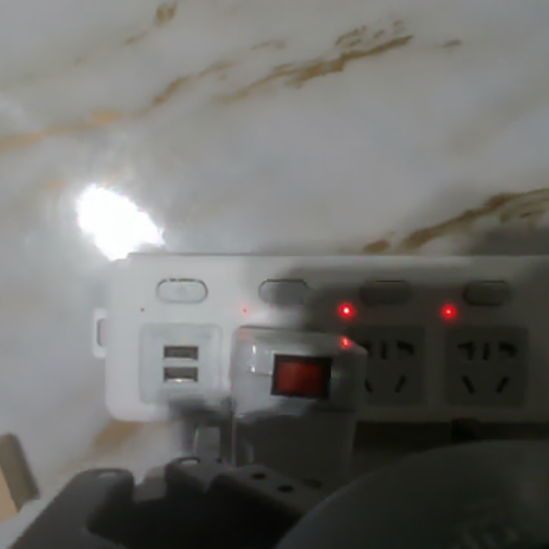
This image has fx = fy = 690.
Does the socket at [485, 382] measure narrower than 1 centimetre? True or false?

False.

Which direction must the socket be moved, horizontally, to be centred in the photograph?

left

